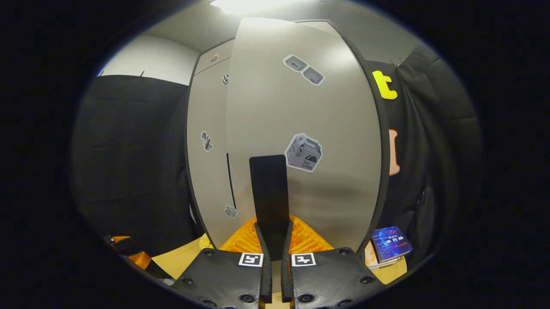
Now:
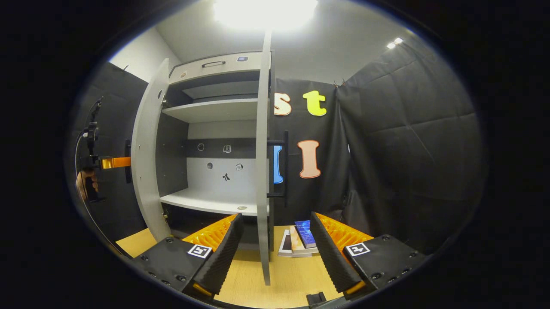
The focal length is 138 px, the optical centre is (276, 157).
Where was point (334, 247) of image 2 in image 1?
on the gripper
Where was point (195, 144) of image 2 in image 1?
hidden
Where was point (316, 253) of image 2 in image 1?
[387, 266]
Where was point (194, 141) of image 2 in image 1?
hidden
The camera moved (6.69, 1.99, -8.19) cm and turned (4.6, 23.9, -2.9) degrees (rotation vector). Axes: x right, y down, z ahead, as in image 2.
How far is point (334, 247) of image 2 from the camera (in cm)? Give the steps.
Same point in image 1: it moves with the camera, so can't triangulate
Depth by eye ≈ 7.1 cm
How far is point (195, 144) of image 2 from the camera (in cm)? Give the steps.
Same point in image 1: hidden, so can't triangulate
Depth by eye ≈ 47.5 cm
